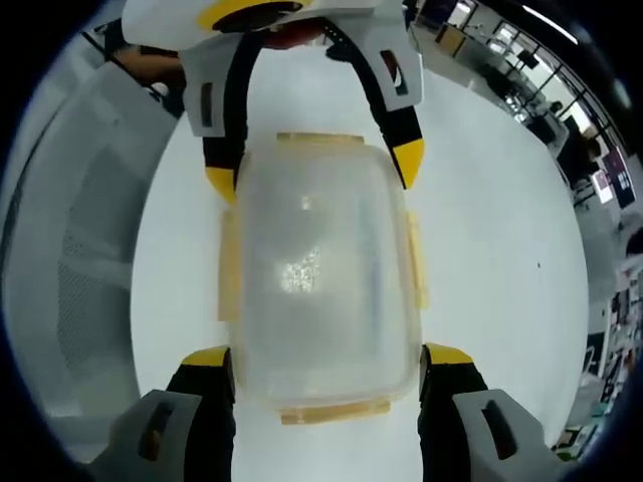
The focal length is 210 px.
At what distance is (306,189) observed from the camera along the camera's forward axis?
0.16 metres

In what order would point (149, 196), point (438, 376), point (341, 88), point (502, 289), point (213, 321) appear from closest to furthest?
1. point (438, 376)
2. point (213, 321)
3. point (149, 196)
4. point (502, 289)
5. point (341, 88)

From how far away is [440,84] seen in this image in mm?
339

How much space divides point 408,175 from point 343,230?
0.210 feet

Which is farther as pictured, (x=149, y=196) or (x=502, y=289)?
(x=502, y=289)

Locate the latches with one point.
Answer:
(413,259)

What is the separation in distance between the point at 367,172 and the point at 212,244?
0.15m

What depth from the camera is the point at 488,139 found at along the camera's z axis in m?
0.30

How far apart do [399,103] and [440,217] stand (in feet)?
0.54

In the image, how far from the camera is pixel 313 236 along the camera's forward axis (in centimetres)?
15.9

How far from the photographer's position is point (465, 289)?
0.20 meters

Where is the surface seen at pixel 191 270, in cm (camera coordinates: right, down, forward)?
(-12.2, 2.2, 16.7)

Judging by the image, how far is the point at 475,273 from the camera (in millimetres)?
206

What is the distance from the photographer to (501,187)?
26.2cm

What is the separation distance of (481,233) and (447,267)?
3.41 inches

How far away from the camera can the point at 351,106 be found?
251 millimetres

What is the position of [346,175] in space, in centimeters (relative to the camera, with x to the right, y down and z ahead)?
(1.8, -5.9, 16.9)
